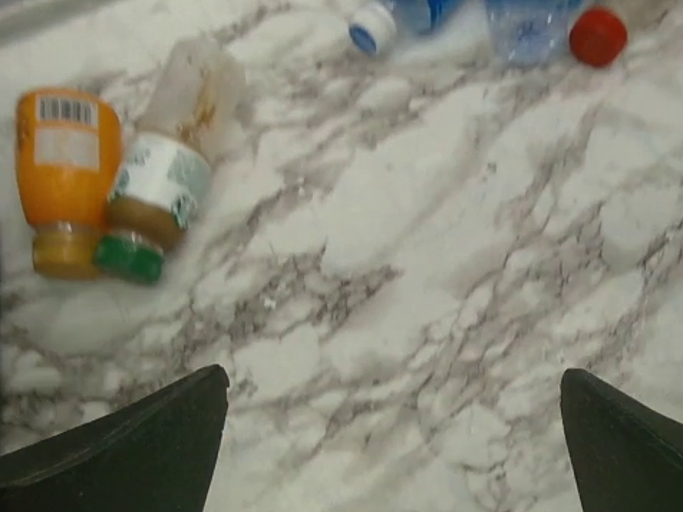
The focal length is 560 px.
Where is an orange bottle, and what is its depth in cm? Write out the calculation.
Pixel: (71, 132)
Opposite edges: (68, 89), (68, 278)
Size in the image = 278 - 89 = 189 px
Real size ≈ 12.3 cm
Depth = focal length * real size / size in the image = 560 * 12.3 / 189 = 36.4 cm
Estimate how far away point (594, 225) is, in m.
0.39
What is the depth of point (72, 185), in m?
0.35
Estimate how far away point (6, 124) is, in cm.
42.7
